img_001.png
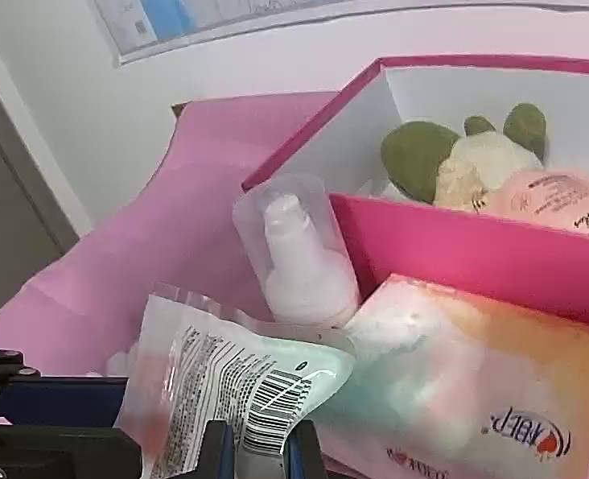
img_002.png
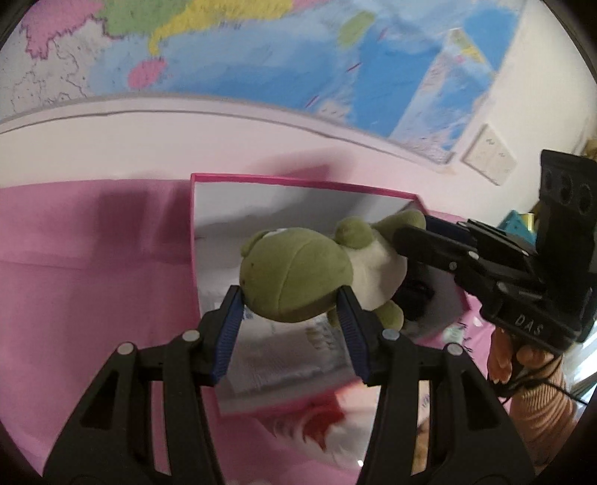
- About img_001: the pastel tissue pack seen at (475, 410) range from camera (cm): 16.0
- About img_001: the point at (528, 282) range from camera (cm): 19.1
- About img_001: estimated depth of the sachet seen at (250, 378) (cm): 12.4
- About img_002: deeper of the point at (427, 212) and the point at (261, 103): point at (427, 212)
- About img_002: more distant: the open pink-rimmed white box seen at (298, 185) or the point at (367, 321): open pink-rimmed white box seen at (298, 185)
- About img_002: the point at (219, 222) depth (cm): 22.4
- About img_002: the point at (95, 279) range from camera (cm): 17.6
